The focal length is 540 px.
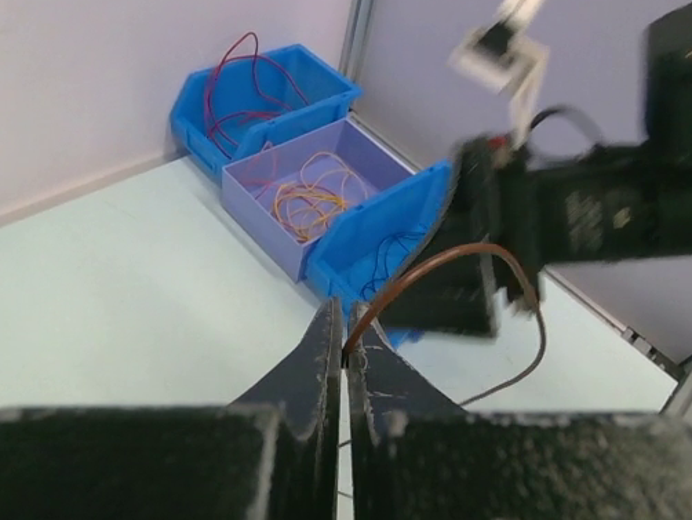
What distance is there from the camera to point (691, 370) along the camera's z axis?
2.368 ft

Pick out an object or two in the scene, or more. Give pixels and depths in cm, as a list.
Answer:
- bins (197, 106): 78.8 cm

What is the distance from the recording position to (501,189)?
26.0cm

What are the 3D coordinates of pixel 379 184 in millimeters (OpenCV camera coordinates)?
(52, -116, 824)

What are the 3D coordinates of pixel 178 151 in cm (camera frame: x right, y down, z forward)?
(-25.7, -16.8, 82.5)

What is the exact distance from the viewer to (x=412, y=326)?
0.293 metres

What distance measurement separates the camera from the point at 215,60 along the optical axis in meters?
0.774

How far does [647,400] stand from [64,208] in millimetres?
778

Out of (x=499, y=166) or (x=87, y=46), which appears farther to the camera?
(x=87, y=46)

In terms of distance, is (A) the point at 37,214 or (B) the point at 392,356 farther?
(A) the point at 37,214

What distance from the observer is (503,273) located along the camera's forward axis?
0.281 m

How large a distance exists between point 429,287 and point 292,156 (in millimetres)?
548

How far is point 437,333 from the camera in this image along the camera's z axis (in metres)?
0.289

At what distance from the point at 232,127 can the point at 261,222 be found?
0.239 metres

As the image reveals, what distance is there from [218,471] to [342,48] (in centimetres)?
100.3

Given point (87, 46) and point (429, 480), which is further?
point (87, 46)

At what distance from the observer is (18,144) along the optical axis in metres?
0.646

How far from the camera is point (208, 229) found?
0.726 metres
